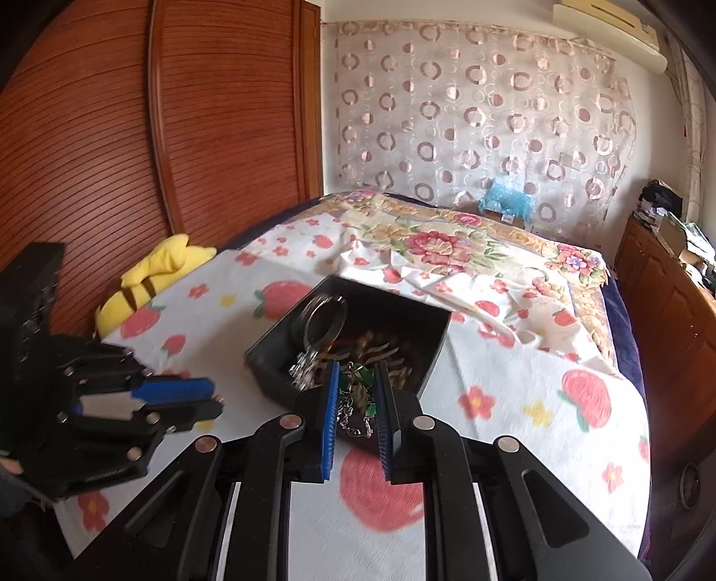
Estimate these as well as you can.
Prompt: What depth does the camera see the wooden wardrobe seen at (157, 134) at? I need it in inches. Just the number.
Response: 21.8

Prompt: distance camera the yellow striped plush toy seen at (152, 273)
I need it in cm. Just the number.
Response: 52.8

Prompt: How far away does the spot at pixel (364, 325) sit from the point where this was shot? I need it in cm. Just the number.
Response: 27.5

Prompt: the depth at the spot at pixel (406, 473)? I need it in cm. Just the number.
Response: 6.5

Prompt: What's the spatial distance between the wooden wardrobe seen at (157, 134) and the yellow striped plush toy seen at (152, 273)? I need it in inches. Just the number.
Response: 17.9

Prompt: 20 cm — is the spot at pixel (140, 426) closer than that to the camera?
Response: Yes

